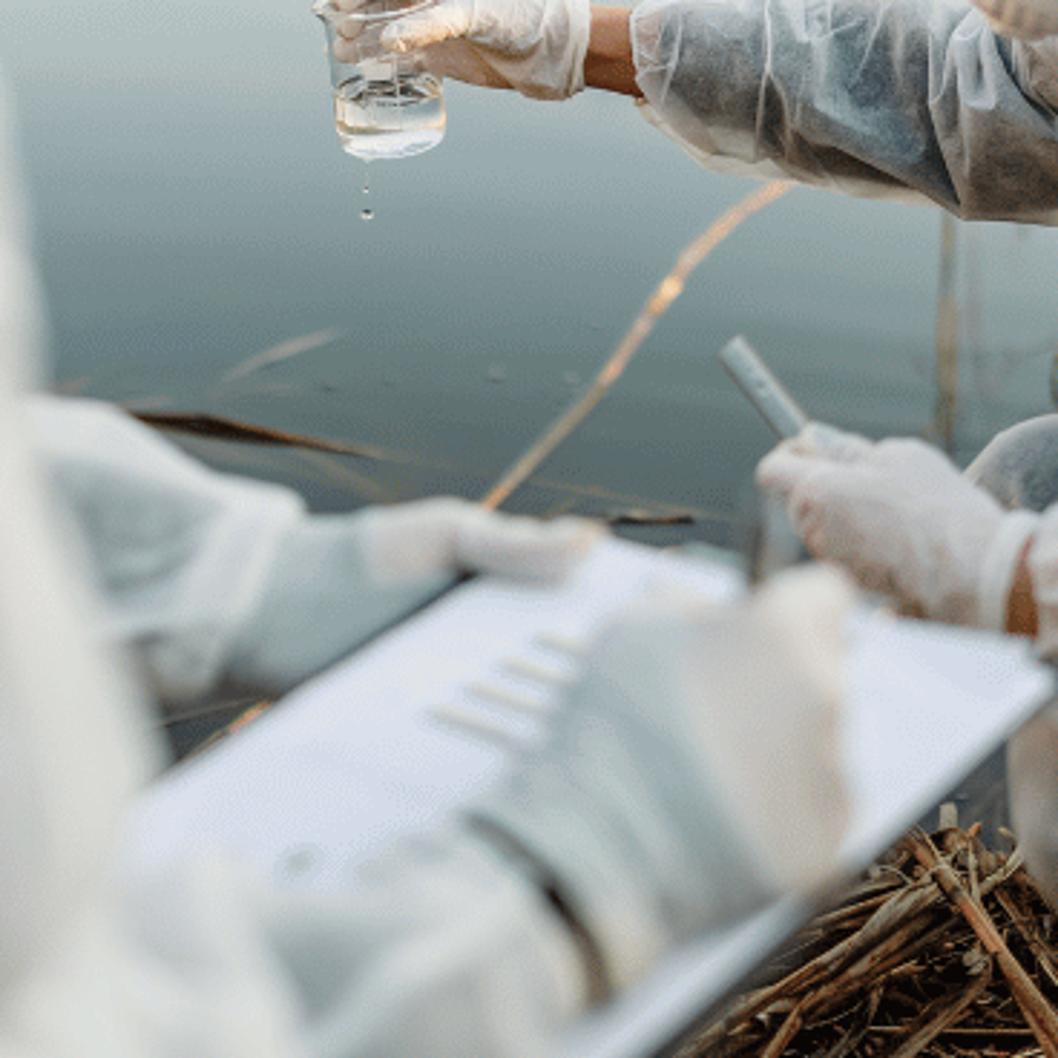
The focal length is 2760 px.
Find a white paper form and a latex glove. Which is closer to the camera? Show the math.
White paper form: pixel (472, 720), depth: about 78.7 cm
Latex glove: pixel (688, 774), depth: about 68.6 cm
Comparison: 68.6 < 78.7
Closer: latex glove
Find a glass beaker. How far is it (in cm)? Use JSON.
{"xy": [380, 79], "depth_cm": 131.3}
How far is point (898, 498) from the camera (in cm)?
98.3
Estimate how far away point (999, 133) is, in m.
1.28
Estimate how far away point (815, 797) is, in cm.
70.1
